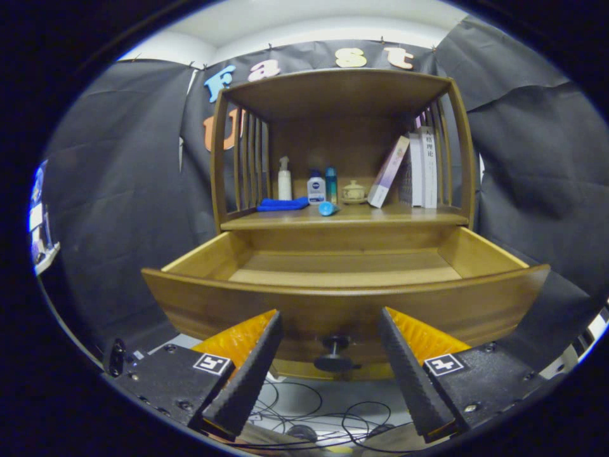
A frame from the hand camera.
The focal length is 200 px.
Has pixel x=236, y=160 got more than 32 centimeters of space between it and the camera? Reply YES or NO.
YES

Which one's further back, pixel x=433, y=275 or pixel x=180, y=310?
Looks like pixel x=433, y=275.

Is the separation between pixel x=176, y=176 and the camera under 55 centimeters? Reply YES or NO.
NO

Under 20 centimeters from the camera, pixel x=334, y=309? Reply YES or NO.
YES

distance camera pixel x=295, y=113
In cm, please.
The depth is 60 centimeters.

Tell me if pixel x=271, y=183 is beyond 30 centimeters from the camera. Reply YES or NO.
YES

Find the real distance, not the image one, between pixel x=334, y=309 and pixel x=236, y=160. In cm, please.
Just about 52 centimeters.

